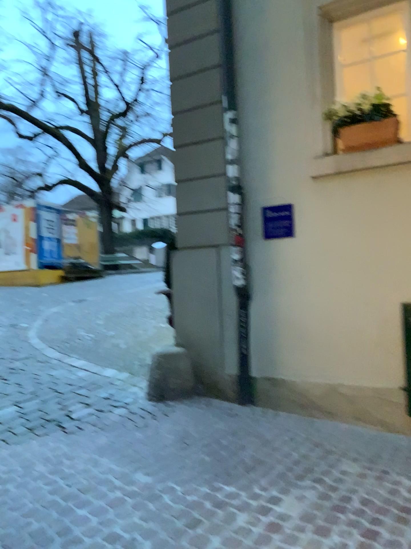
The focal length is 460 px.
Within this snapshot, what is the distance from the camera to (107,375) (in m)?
4.67

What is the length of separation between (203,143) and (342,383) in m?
2.39

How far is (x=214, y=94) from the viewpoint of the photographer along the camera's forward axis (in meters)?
4.08

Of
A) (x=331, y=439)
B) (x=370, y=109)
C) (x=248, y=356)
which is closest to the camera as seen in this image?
(x=331, y=439)

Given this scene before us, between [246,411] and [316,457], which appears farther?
[246,411]

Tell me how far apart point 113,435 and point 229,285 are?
156 centimetres

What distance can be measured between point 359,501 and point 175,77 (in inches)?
147

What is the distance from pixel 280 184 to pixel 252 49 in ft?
3.88

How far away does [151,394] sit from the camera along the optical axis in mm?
4020

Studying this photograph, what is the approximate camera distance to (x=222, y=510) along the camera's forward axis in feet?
7.68

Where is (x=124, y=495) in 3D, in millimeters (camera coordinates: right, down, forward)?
(-435, 1224, 2469)

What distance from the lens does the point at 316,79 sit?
145 inches

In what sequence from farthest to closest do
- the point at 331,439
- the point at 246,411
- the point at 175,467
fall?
the point at 246,411 → the point at 331,439 → the point at 175,467

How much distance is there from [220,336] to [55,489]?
1.95m

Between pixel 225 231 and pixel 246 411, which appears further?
pixel 225 231

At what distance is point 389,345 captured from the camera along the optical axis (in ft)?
11.2

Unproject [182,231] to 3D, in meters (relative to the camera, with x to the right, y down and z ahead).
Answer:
(-0.21, -0.35, 4.30)

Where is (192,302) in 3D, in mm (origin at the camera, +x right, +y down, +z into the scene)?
(-111, 314, 4238)

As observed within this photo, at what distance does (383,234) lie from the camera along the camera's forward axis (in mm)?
3422

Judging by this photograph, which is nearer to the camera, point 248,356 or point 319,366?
point 319,366

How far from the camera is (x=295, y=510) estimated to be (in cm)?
234

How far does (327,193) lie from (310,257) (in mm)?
527

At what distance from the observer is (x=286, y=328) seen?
382cm
